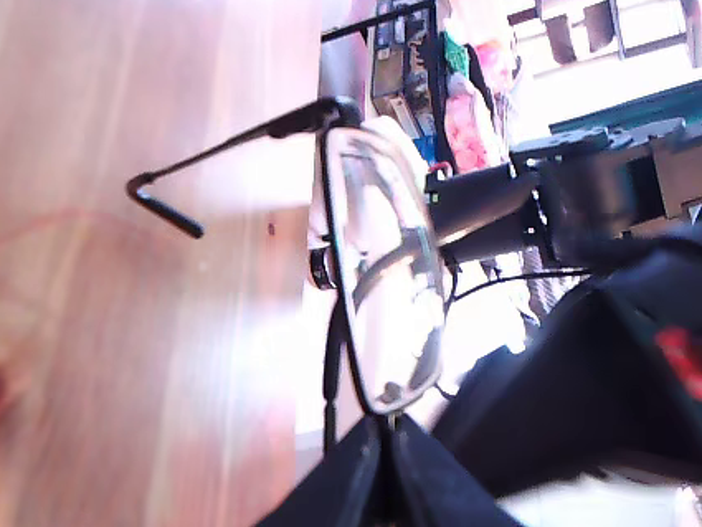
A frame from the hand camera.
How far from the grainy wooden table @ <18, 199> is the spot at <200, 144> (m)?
roughly 0.10 m
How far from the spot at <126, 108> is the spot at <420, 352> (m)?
roughly 0.16 m
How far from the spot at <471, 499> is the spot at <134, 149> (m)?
roughly 0.19 m
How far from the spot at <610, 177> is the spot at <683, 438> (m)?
roughly 0.27 m
